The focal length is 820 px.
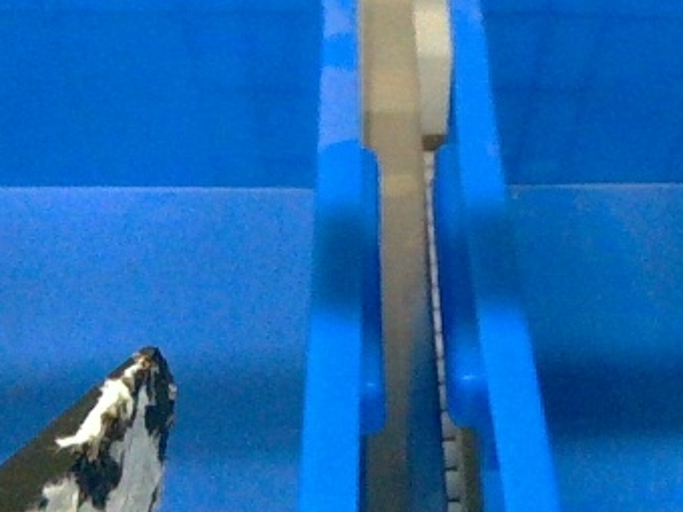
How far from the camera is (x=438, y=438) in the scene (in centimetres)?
36.0

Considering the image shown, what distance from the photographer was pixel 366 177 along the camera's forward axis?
0.305 meters

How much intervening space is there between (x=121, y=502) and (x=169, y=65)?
1.137 ft

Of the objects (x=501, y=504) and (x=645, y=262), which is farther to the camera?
(x=645, y=262)

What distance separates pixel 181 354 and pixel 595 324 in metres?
0.217

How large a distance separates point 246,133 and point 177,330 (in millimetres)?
110

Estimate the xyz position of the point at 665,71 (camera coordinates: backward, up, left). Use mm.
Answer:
(-404, 97, -171)

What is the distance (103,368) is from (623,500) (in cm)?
26.2

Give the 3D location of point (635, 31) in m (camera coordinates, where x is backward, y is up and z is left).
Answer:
(-0.383, 0.112, -0.146)

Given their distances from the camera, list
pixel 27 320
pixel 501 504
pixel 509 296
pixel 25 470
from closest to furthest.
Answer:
pixel 25 470, pixel 501 504, pixel 509 296, pixel 27 320

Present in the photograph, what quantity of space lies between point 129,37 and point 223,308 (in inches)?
5.74

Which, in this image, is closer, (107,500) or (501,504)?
(107,500)

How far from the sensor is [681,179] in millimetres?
480

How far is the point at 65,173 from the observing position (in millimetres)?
481

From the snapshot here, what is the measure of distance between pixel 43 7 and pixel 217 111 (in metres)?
0.096

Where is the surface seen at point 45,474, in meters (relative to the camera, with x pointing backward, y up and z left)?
(-0.079, -0.020, 0.026)

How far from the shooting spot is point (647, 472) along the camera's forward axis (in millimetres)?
386

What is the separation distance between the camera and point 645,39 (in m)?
0.388

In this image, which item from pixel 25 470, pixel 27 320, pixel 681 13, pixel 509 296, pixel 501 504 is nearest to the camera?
pixel 25 470

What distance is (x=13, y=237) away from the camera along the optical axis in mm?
475

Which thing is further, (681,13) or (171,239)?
(171,239)

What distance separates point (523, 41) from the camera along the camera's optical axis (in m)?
0.391

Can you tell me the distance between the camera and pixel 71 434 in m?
0.085
